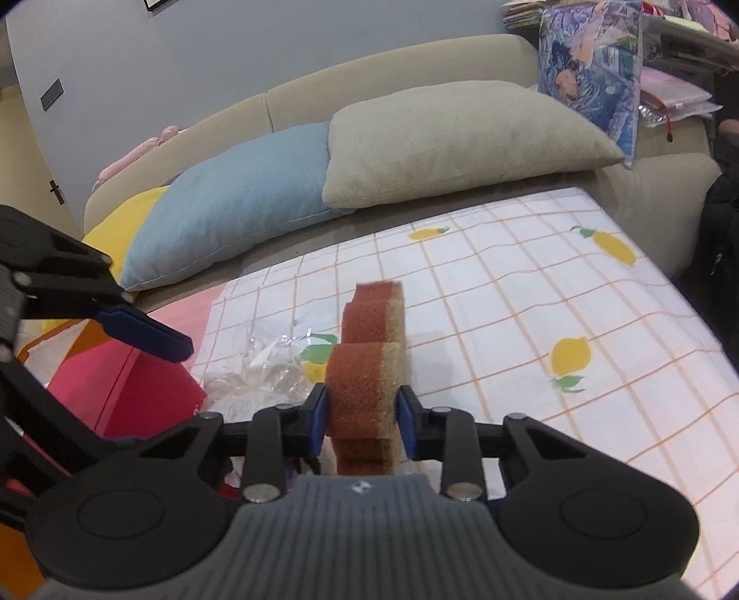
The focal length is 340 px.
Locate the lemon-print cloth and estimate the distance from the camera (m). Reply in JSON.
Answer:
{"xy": [530, 323], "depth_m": 0.250}

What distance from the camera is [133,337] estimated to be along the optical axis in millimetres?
138

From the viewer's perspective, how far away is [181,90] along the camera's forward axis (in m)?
1.043

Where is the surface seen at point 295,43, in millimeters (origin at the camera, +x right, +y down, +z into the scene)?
(-256, -995, 987)

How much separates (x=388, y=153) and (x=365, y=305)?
1.064ft

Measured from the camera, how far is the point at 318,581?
1.38 inches

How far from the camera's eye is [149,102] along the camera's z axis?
1049 millimetres

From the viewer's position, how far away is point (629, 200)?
0.442 meters

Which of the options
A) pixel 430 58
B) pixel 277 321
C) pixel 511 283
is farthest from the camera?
pixel 430 58

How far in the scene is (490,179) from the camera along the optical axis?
423 mm

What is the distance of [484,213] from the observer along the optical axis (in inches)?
15.67

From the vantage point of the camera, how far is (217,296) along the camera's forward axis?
1.472 ft

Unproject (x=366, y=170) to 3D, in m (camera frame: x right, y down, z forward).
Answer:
(0.003, -0.184, 0.429)

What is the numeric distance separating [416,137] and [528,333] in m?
0.312

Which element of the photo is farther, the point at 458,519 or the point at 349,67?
the point at 349,67

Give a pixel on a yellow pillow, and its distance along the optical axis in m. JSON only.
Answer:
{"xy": [120, 226], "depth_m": 0.629}

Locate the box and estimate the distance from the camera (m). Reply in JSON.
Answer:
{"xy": [129, 393], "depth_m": 0.145}

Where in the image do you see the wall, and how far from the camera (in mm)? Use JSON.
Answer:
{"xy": [161, 50], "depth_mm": 916}

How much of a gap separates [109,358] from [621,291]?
1.276ft

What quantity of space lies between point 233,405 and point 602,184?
0.596 meters

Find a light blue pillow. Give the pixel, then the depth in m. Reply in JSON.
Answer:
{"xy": [230, 203], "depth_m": 0.482}

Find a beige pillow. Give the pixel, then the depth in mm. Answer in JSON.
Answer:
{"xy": [462, 138], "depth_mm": 404}

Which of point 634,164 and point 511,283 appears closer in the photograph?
point 511,283
